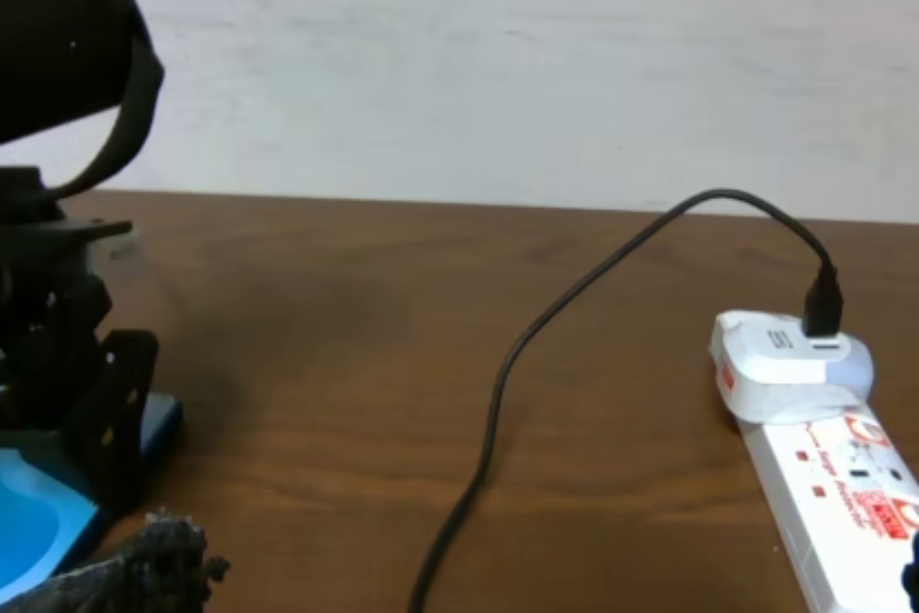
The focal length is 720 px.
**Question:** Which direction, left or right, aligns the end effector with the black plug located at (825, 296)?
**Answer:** right

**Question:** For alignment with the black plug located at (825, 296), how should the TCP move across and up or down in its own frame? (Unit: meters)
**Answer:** right: 0.133, down: 0.058

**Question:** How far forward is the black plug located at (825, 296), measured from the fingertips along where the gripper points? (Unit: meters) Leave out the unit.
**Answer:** 0.237

